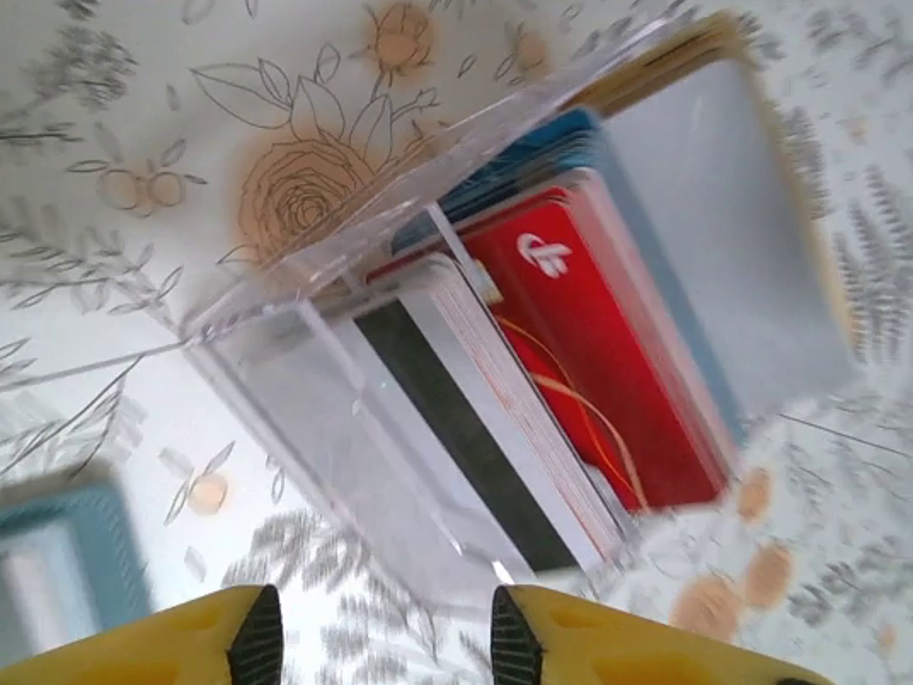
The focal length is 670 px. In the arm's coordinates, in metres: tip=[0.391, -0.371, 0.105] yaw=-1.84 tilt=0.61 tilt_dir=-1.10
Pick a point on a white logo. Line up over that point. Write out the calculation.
White logo: at (547, 256)
Going straight down, the gripper lands at: (226, 489)
Error right in the image ≈ 0.052 m
Error up in the image ≈ 0.056 m
Image right, in the arm's axes = (cos(yaw), sin(yaw)) = (cos(-1.84), sin(-1.84)) = (-0.266, -0.964)
Image up, in the arm's axes = (-sin(yaw), cos(yaw)) = (0.964, -0.266)
Move = error right × image right + error up × image up = 0.052 × (-0.266, -0.964) + 0.056 × (0.964, -0.266) = (0.040, -0.065) m
Goal = tip + move = (0.391, -0.371) + (0.040, -0.065) = (0.431, -0.436) m
Length of the move = √(0.040² + (-0.065)²) = 0.076 m
Lined up before the move (within 0.02 m)? 0.076 ≥ 0.02, so no
